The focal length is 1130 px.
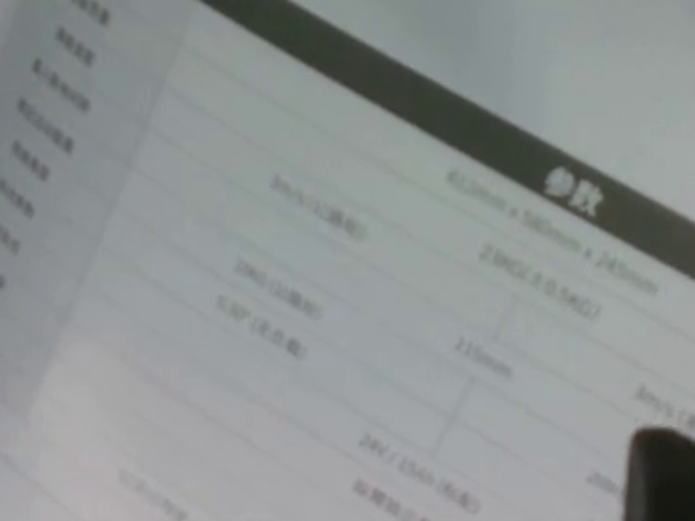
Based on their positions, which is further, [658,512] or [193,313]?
[193,313]

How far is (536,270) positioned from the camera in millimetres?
183

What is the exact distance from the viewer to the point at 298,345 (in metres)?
0.202

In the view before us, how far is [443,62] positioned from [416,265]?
34 millimetres

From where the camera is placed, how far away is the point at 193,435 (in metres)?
0.216

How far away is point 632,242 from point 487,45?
0.128 ft

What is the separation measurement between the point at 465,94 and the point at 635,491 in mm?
94

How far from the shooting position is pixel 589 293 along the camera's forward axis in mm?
181

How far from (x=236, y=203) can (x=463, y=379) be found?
0.051 metres

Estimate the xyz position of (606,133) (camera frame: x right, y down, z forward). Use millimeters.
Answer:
(41, -20, 178)

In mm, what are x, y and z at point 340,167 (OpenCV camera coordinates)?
(-1, -16, 193)

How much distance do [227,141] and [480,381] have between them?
61mm

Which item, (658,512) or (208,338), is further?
(208,338)

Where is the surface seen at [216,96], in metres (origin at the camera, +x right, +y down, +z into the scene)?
(-0.023, -0.029, 0.201)

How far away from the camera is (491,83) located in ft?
0.594

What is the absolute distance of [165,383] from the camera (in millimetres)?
217

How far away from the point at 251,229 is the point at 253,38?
3.3 cm

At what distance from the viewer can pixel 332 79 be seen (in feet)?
0.627

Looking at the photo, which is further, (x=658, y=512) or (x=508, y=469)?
(x=508, y=469)

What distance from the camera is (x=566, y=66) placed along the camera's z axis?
17.8 cm

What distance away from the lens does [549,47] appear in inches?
7.03
